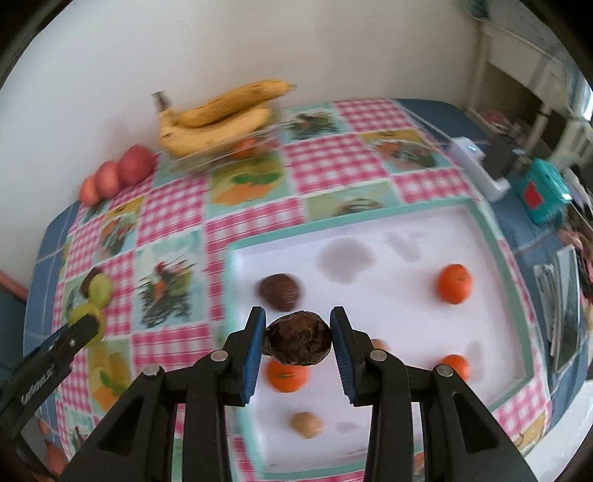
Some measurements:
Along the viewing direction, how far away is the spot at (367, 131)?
13.0 in
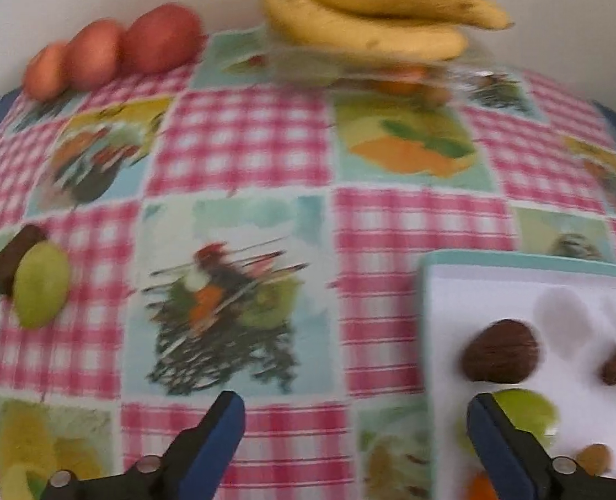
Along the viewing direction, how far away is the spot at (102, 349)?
6.4 in
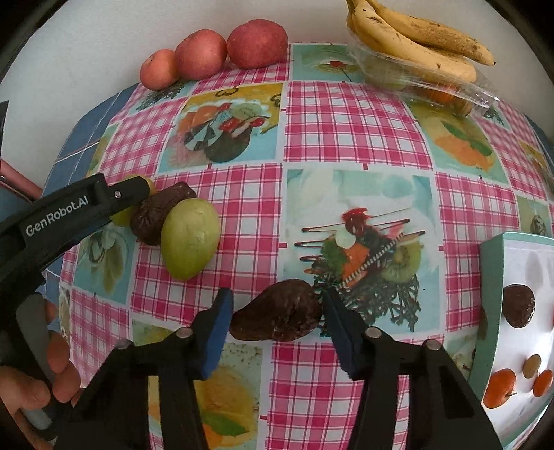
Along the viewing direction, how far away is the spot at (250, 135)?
6.6 in
